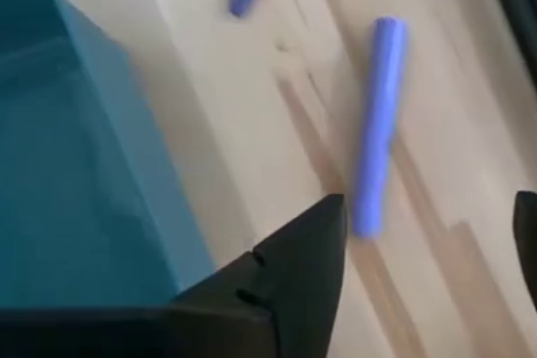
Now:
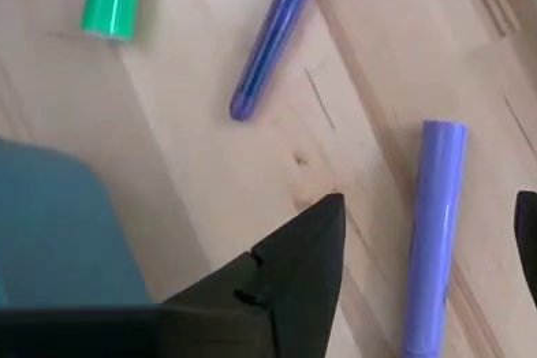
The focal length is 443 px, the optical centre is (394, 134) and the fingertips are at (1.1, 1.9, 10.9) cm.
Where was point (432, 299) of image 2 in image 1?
[379, 161]
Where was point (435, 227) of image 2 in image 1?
[382, 102]
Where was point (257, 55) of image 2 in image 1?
out of view
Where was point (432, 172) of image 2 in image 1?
[381, 61]
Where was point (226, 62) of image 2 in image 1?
out of view
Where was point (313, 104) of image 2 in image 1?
[292, 7]
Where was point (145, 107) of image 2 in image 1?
[159, 2]
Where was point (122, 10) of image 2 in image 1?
out of view
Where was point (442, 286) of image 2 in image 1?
[385, 150]
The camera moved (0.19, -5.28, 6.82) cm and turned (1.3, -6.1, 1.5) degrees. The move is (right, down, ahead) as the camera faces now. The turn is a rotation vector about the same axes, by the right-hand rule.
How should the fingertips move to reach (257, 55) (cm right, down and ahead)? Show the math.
Match in image 1: out of view, so can't triangulate
Depth by eye ≈ 18.3 cm
Right of the camera = (x - centre x) * depth / focal length = (257 - 394) * 18.3 / 443 = -5.7 cm
Down from the camera = (y - centre y) * depth / focal length = (55 - 134) * 18.3 / 443 = -3.3 cm
Offset = (right, down, depth) - fingertips = (-5.7, -3.3, 18.3) - (1.1, 1.9, 10.9) = (-6.8, -5.2, 7.4) cm
Would closing now pinch that exact spot? no
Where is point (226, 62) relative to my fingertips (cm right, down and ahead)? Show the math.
Match in image 1: out of view, so can't triangulate
Depth by eye ≈ 19.0 cm
Right of the camera = (x - centre x) * depth / focal length = (226 - 394) * 19.0 / 443 = -7.2 cm
Down from the camera = (y - centre y) * depth / focal length = (62 - 134) * 19.0 / 443 = -3.1 cm
Offset = (right, down, depth) - fingertips = (-7.2, -3.1, 19.0) - (1.1, 1.9, 10.9) = (-8.3, -5.0, 8.1) cm
Would closing now pinch that exact spot? no
